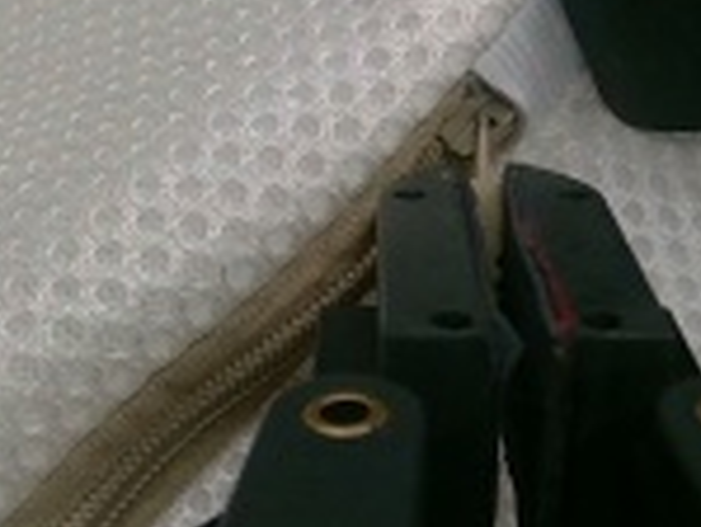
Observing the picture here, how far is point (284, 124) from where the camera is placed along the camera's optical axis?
9.7 cm

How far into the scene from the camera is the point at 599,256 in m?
0.086

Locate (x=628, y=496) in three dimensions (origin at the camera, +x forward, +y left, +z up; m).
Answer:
(0.074, -0.020, -0.017)

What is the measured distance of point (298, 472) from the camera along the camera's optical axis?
0.064m

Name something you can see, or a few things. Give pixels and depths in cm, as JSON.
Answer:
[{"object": "tan zipper", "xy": [209, 392], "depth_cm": 9.9}]

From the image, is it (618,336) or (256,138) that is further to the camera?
(256,138)

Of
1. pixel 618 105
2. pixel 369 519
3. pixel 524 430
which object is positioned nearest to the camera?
pixel 369 519

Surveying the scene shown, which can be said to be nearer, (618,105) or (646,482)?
(646,482)

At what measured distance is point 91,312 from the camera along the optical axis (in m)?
0.092

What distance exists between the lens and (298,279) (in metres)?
0.099

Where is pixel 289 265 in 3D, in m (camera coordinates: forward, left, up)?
(0.098, 0.006, 0.000)

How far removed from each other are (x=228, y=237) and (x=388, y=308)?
2.2 centimetres

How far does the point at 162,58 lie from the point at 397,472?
0.219 ft

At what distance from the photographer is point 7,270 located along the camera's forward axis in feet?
0.319

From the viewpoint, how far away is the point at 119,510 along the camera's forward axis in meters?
0.100

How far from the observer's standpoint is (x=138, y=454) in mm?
98
